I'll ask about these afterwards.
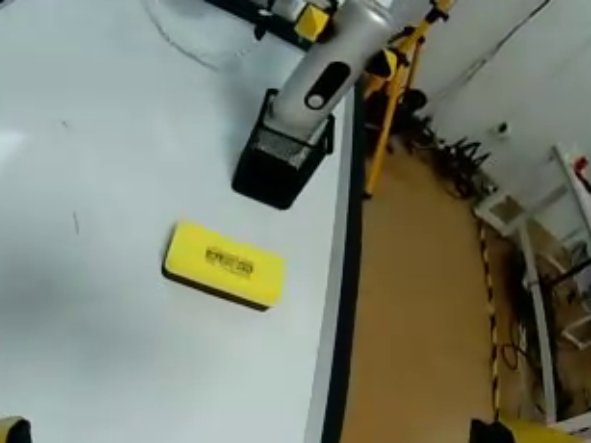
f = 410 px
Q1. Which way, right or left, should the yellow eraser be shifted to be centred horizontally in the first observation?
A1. Right.

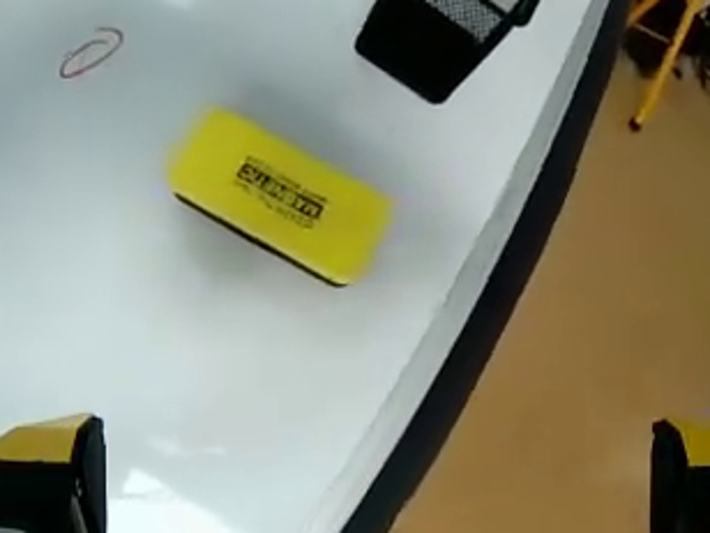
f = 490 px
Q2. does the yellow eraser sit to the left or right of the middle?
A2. Left.

